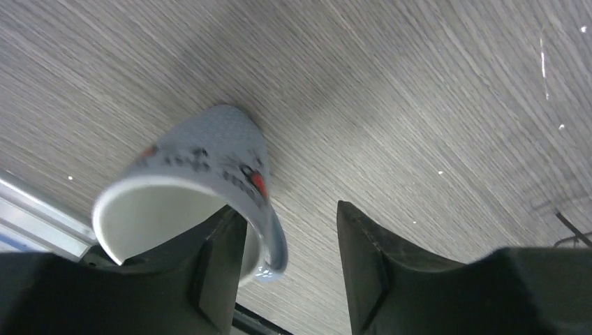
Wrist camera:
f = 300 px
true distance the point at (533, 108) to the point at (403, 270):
175 mm
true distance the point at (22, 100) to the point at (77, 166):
51 mm
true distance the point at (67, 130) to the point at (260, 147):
136 mm
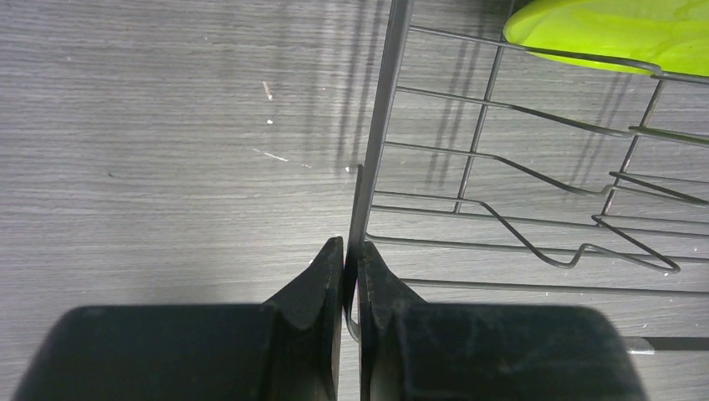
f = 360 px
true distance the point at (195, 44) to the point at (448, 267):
225 mm
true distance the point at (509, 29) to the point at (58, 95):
242 mm
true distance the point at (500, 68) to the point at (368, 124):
87 mm
